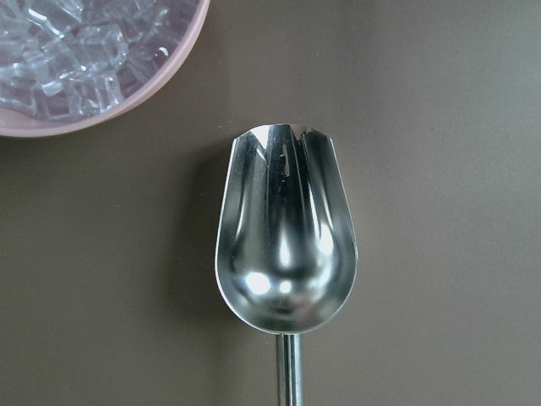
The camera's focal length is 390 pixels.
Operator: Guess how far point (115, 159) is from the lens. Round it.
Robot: 30 cm.
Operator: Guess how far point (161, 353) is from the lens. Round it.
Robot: 32 cm.
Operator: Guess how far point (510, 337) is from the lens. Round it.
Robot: 32 cm.
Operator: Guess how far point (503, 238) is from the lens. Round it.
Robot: 31 cm.
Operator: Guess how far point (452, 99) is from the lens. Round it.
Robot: 30 cm.
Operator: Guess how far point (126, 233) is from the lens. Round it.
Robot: 31 cm.
